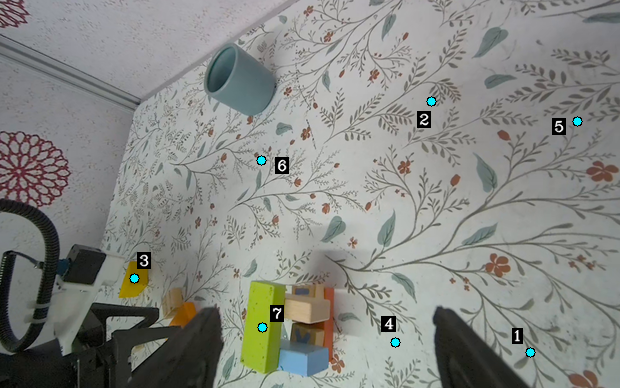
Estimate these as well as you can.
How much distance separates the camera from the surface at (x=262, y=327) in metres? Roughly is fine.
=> 0.24
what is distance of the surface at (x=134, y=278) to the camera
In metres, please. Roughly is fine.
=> 0.51
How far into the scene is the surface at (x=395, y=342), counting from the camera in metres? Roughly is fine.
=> 0.24
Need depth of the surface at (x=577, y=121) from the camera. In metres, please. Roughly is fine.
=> 0.19
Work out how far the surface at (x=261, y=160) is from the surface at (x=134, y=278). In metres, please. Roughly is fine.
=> 0.31
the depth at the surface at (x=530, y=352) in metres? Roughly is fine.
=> 0.19
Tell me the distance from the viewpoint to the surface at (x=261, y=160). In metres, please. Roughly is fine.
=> 0.40
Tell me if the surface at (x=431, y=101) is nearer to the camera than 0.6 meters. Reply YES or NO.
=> YES
